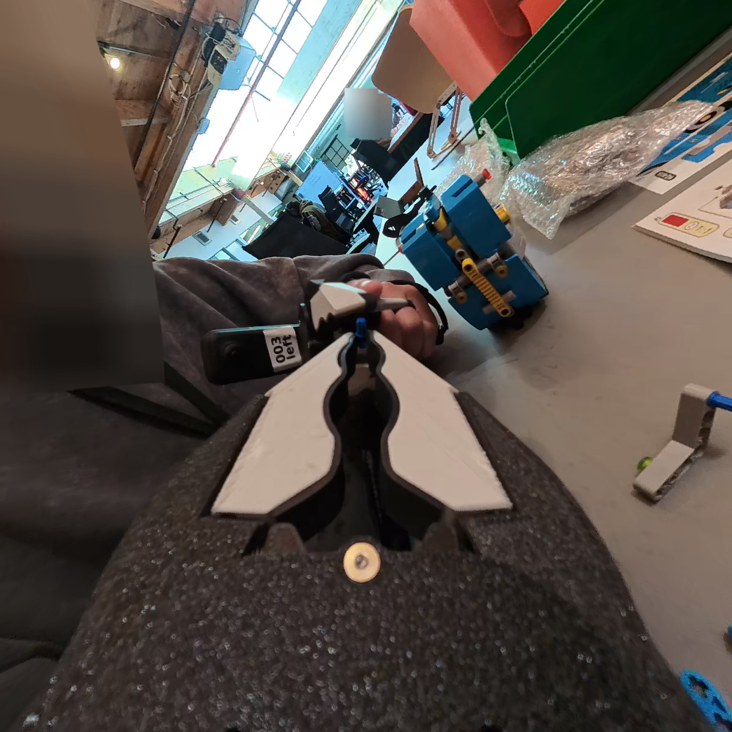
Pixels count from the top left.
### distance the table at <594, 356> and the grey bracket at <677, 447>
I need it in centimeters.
7.4cm

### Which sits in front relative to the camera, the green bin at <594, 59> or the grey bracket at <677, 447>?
the grey bracket

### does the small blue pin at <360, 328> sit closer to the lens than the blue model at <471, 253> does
yes

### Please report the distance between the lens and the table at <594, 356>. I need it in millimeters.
192mm

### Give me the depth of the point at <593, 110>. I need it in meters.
0.325m

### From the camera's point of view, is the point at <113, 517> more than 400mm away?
no

